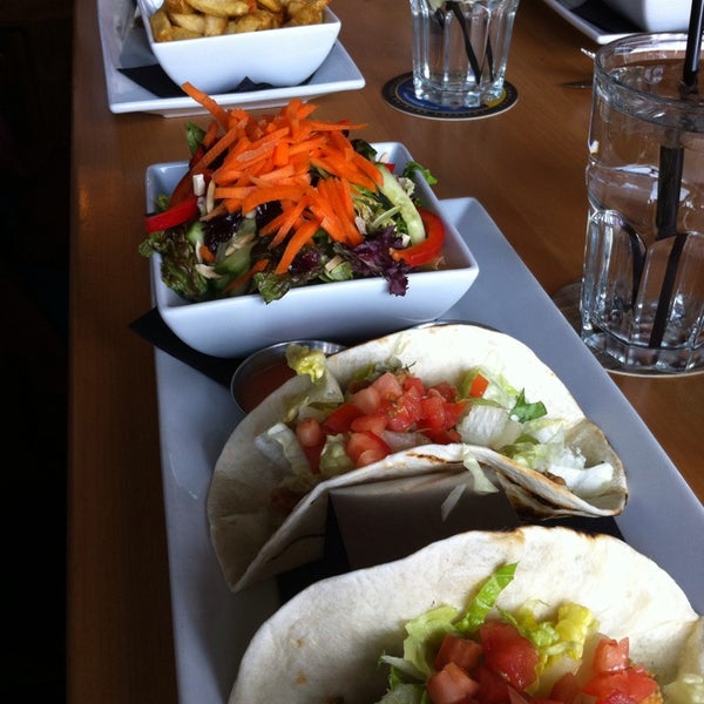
- the french fry @ 254,22 est. width: 0.012 m
- the round drink coaster @ 435,112 major axis length: 0.084 m
- the round drink coaster @ 435,112 → the white ceramic bowl @ 318,299 length: 0.289 m
- less depth (the flour tortilla @ 433,363 vs the round drink coaster @ 435,112): the flour tortilla
